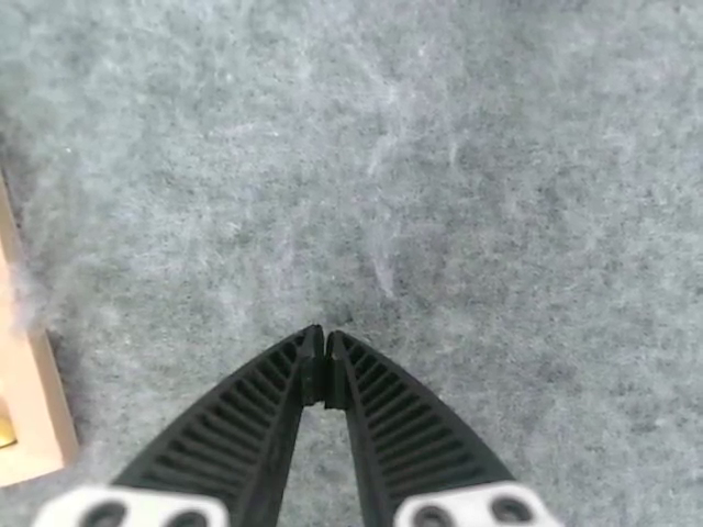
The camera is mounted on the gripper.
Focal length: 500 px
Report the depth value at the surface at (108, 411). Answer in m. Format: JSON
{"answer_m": 0.142}
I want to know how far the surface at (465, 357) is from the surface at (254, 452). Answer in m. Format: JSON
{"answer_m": 0.082}
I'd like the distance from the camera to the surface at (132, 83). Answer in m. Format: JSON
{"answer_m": 0.144}
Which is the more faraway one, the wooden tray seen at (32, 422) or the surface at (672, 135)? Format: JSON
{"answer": "surface at (672, 135)"}
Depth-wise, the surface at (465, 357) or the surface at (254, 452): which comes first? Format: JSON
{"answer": "surface at (254, 452)"}
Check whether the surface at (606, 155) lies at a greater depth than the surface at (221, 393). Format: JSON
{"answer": true}
